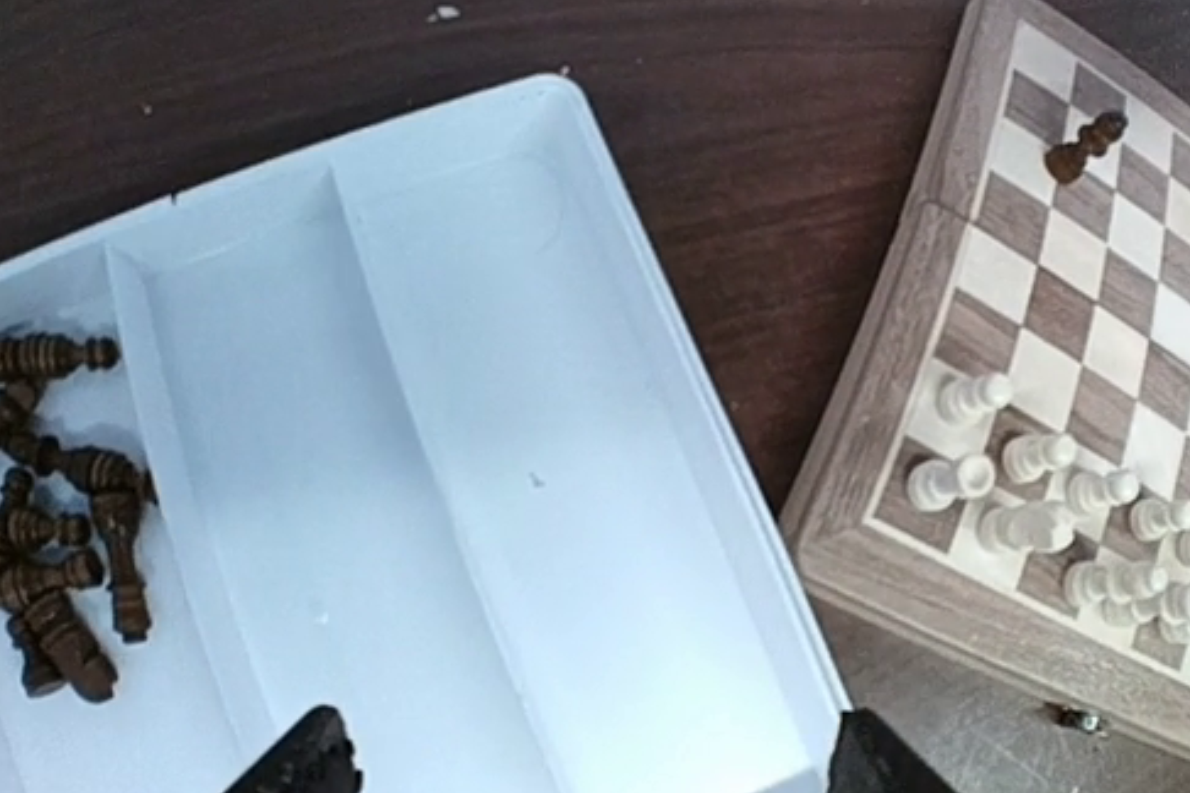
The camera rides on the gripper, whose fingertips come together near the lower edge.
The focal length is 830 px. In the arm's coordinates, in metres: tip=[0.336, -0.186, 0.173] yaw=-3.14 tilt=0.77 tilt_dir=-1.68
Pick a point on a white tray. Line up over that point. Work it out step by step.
White tray: pixel (461, 517)
Where the gripper would land: (535, 666)
Offset right in the picture ≈ -0.024 m
Offset up in the picture ≈ 0.046 m
Picture right, in the arm's axes = (cos(yaw), sin(yaw)) = (cos(-3.14), sin(-3.14)) = (-1.000, -0.002)
Picture up, in the arm's axes = (-sin(yaw), cos(yaw)) = (0.002, -1.000)
Move = offset right × picture right + offset up × picture up = -0.024 × (-1.000, -0.002) + 0.046 × (0.002, -1.000) = (0.024, -0.046) m
Target = tip + move = (0.336, -0.186) + (0.024, -0.046) = (0.360, -0.232) m
Distance to move = √(0.024² + (-0.046)²) = 0.052 m
Lined up before the move (within 0.02 m)? 0.052 ≥ 0.02, so no
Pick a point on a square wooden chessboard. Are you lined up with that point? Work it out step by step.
Square wooden chessboard: pixel (1159, 302)
Where the gripper would land: (535, 666)
Offset right in the picture ≈ 0.250 m
Offset up in the picture ≈ 0.126 m
Picture right, in the arm's axes = (cos(yaw), sin(yaw)) = (cos(-3.14), sin(-3.14)) = (-1.000, -0.002)
Picture up, in the arm's axes = (-sin(yaw), cos(yaw)) = (0.002, -1.000)
Move = offset right × picture right + offset up × picture up = 0.250 × (-1.000, -0.002) + 0.126 × (0.002, -1.000) = (-0.250, -0.127) m
Target = tip + move = (0.336, -0.186) + (-0.250, -0.127) = (0.086, -0.313) m
Distance to move = √((-0.250)² + (-0.127)²) = 0.280 m
Lined up (within 0.02 m)? 0.280 ≥ 0.02, so no
